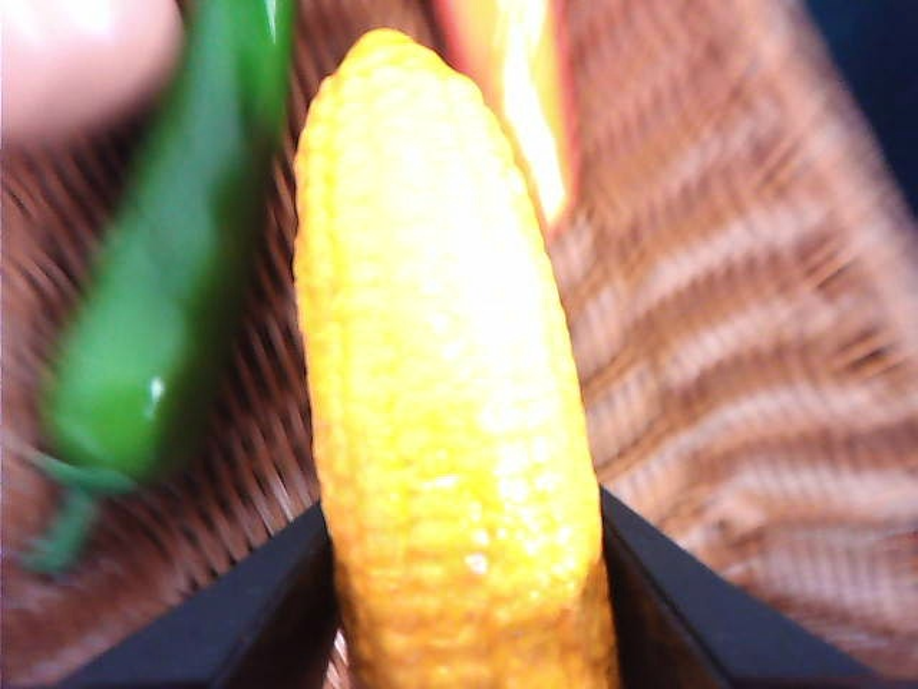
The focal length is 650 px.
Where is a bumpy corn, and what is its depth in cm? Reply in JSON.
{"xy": [446, 404], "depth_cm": 8.4}
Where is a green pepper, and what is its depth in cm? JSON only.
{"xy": [151, 330], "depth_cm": 13.5}
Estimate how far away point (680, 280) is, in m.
0.164
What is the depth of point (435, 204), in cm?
9.3
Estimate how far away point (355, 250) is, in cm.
9.1
